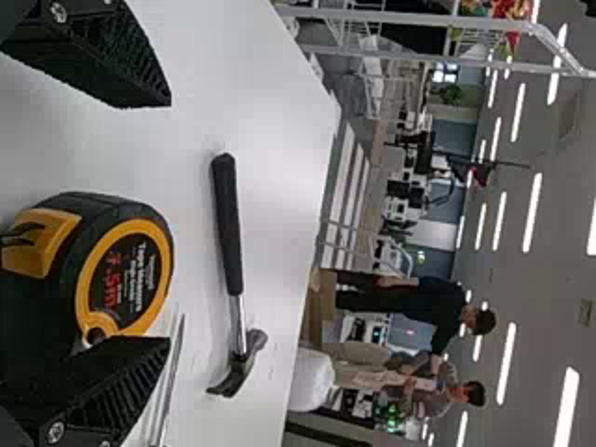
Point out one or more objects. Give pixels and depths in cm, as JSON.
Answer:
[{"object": "tape", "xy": [125, 274], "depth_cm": 19.1}]

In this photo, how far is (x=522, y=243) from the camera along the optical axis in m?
6.592

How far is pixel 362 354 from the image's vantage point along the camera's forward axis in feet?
11.987

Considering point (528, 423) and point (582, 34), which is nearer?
point (528, 423)

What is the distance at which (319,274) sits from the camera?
350.1cm

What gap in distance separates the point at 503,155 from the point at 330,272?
7.422 meters

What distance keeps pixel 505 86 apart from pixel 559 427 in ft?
25.956

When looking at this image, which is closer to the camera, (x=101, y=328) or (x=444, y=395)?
(x=101, y=328)

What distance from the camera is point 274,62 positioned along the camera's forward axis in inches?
16.36

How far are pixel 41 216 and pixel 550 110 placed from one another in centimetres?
745.2

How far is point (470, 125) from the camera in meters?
9.786

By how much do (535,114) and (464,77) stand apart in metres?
3.118

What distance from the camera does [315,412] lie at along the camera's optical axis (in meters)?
2.896

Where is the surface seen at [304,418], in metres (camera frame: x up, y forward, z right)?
(-1.413, 2.925, 0.051)

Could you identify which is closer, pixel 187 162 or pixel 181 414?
pixel 187 162

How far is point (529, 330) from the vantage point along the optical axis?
17.731 ft

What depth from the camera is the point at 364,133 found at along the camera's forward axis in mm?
5605

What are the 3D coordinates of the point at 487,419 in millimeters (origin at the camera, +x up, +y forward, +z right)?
(-3291, 6548, 3161)
